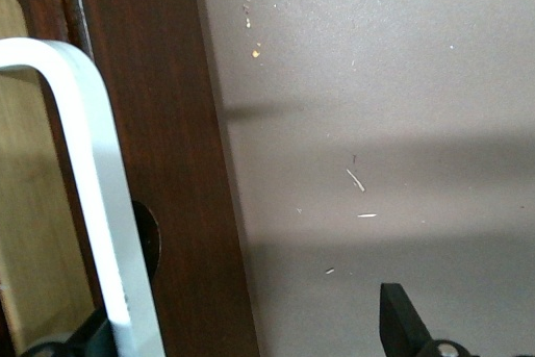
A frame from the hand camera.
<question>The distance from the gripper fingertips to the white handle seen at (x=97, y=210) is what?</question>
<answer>I'd put it at 7.9 cm.</answer>
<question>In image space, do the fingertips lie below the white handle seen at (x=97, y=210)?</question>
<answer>Yes.</answer>
